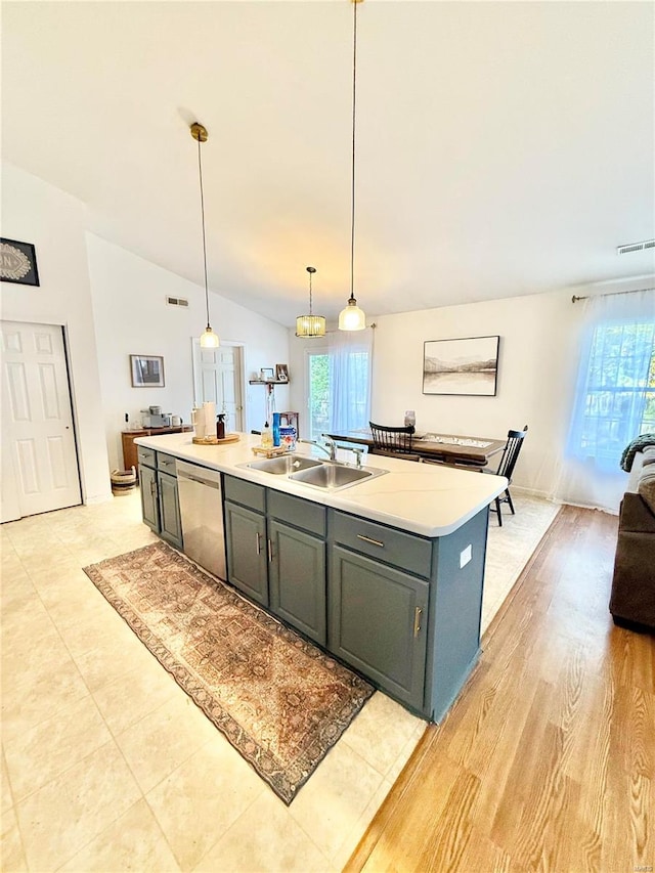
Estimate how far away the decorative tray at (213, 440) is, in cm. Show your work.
Opposite edges: (192, 442), (239, 438)
Physical size ≈ 39.0 cm
Apparent size = √((239 - 192)² + (442 - 438)²) = 47 px
Focal length ≈ 350 px
Depth = focal length × physical size / apparent size = 350 × 39.0 / 47 = 290.4 cm
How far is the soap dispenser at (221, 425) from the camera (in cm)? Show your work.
Opposite edges: (220, 413), (221, 439)
Physical size ≈ 21.6 cm
Apparent size = √((221 - 220)² + (439 - 413)²) = 26 px
Depth = focal length × physical size / apparent size = 350 × 21.6 / 26 = 290.8 cm
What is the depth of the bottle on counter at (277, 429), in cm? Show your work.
Opposite edges: (276, 412), (276, 446)
Physical size ≈ 24.3 cm
Apparent size = 446 - 412 = 34 px
Depth = focal length × physical size / apparent size = 350 × 24.3 / 34 = 250.1 cm
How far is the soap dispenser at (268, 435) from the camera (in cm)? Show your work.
Opposite edges: (267, 421), (268, 448)
Physical size ≈ 19.5 cm
Apparent size = √((268 - 267)² + (448 - 421)²) = 27 px
Depth = focal length × physical size / apparent size = 350 × 19.5 / 27 = 252.8 cm
